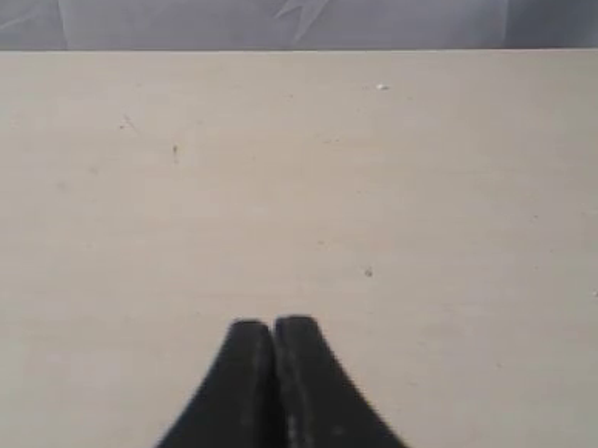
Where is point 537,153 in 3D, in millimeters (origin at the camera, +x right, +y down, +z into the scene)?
(174, -52, 565)

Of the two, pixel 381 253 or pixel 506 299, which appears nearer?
pixel 506 299

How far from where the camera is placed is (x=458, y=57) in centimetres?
71.2

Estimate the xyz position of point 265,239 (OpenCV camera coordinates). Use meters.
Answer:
(-0.021, 0.009, 0.472)

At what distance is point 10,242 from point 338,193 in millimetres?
214

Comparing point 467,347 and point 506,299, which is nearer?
point 467,347

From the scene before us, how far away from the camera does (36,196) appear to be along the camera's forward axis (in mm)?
505

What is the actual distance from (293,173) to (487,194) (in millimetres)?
133

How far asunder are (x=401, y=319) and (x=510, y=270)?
82 millimetres

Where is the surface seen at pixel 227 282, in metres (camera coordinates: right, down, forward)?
(-0.041, 0.033, 0.437)

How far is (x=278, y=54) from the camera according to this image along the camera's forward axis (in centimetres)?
71.3

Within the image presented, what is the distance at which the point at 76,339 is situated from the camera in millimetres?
398

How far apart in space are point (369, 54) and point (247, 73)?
0.403 ft

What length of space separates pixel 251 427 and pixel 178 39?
2.644 feet

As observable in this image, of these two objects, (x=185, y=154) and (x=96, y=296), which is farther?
(x=185, y=154)

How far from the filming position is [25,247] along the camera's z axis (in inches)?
18.11

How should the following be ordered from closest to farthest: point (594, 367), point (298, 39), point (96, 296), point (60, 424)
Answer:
1. point (60, 424)
2. point (594, 367)
3. point (96, 296)
4. point (298, 39)

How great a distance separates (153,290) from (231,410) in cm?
34.9

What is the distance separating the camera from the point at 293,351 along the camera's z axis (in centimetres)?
10.4

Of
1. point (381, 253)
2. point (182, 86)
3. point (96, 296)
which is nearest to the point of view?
point (96, 296)

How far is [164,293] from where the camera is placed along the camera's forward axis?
42.8 centimetres

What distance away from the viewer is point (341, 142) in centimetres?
57.4

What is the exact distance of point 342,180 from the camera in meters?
0.530
